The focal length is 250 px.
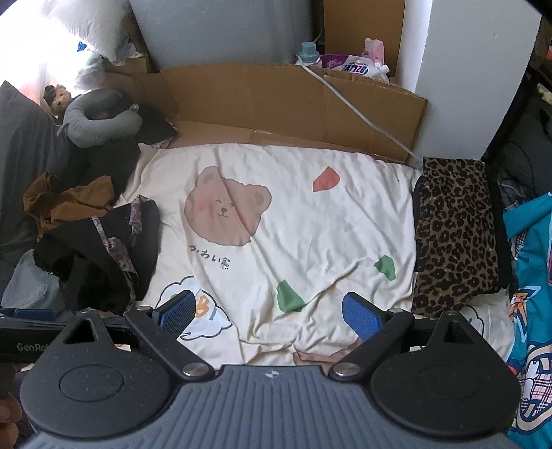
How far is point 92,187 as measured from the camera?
58.6 centimetres

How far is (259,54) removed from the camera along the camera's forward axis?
0.560m

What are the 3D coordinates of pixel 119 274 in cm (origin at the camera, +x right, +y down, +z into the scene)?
(-32.6, 9.2, 46.5)

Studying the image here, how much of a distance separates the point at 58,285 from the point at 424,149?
0.975 m

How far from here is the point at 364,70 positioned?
19.28 inches

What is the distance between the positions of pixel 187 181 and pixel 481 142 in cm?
76.7

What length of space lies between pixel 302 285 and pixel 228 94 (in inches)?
21.99

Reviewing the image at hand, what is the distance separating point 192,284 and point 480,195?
66.5cm

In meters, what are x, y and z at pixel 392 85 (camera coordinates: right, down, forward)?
(0.252, -0.311, 0.441)

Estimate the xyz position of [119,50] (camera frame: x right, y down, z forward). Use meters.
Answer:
(-0.473, -0.553, 0.531)

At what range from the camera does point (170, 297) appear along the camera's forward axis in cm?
49.9

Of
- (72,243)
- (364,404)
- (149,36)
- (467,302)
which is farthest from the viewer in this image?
(149,36)

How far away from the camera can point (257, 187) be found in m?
0.606

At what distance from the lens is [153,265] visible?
1.756 ft

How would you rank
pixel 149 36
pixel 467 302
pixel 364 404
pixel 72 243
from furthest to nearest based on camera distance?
pixel 149 36 → pixel 72 243 → pixel 467 302 → pixel 364 404

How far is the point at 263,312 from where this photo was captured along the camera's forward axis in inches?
18.03

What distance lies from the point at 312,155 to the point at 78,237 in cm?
60.8

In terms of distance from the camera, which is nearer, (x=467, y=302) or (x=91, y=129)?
(x=467, y=302)

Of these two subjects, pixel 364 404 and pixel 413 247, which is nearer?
pixel 364 404

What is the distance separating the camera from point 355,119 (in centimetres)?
56.5

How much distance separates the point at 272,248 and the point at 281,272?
5.5cm

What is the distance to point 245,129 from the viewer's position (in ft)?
2.415

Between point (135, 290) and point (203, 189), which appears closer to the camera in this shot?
point (135, 290)
